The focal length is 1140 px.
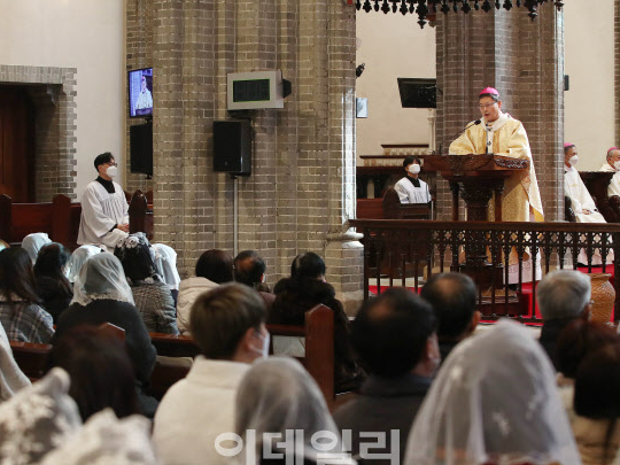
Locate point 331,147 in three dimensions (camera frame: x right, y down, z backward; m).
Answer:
(0.21, -0.85, -11.50)

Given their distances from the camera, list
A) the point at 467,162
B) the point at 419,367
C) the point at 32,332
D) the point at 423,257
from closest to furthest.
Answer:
1. the point at 419,367
2. the point at 32,332
3. the point at 467,162
4. the point at 423,257

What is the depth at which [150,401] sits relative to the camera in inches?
228

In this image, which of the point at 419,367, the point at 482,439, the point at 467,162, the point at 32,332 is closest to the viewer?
the point at 482,439

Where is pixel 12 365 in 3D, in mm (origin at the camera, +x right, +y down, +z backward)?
(-1481, 662, -5672)

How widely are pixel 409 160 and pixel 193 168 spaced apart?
202 inches

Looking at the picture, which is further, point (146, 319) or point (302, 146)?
point (302, 146)

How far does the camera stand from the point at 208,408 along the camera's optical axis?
3811mm

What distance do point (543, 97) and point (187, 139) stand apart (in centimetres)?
504

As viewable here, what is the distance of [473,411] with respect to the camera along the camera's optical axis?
2.79 meters

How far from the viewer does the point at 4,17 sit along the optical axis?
17440mm

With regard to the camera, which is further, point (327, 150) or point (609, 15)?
point (609, 15)

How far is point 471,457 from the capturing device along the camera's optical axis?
2811 mm

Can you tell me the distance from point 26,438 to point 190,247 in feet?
29.2

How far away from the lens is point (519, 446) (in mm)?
2790

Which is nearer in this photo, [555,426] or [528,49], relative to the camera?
[555,426]

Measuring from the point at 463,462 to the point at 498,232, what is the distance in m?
7.41

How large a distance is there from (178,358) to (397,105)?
1676 centimetres

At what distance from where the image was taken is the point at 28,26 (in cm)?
1769

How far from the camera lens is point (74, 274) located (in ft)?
32.0

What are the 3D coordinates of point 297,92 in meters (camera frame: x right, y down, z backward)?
(-0.12, -1.41, -11.49)

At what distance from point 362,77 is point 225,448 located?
1977cm

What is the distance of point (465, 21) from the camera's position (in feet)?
47.7
